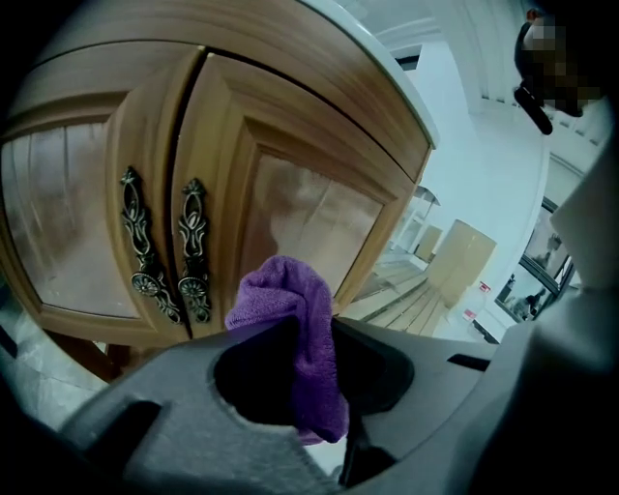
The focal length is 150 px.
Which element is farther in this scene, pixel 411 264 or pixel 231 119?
pixel 411 264

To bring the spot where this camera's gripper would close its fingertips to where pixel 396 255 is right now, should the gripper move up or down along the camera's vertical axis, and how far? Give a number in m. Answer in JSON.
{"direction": "down", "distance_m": 0.066}

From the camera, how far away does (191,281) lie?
9.8 cm

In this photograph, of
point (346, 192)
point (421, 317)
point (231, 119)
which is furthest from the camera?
point (421, 317)

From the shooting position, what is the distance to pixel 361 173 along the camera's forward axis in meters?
0.13

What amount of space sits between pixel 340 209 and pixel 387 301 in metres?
0.80

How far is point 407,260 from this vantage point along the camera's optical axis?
170.5 cm

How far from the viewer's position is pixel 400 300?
96.3cm

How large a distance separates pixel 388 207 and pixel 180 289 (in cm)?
25.4

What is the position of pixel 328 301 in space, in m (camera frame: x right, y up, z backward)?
(0.013, -0.038, -0.093)

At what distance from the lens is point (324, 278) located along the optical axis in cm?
20.5

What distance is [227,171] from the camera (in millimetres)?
80

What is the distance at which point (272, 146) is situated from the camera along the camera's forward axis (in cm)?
8.6

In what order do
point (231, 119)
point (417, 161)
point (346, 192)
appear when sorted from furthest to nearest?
point (417, 161)
point (346, 192)
point (231, 119)

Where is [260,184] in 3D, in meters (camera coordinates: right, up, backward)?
(-0.035, 0.044, -0.099)

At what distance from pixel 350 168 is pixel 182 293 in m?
0.19

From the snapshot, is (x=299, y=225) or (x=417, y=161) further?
(x=417, y=161)

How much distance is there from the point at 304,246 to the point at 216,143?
116mm

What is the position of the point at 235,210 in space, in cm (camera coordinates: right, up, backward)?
(-5.2, 2.4, -9.6)

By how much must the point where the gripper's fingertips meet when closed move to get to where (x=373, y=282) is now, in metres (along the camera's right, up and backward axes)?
(0.407, -0.191, -0.755)

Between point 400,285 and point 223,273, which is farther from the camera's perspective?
point 400,285

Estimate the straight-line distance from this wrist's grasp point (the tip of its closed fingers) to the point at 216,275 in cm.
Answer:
9.1

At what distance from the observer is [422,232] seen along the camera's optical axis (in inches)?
64.91

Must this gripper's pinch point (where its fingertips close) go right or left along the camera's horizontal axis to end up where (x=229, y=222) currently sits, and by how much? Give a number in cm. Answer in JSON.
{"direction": "left", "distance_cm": 6.5}

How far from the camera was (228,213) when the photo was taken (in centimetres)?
9.4

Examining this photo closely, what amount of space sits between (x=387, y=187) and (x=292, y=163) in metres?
0.12

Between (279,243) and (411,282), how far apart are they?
4.493 feet
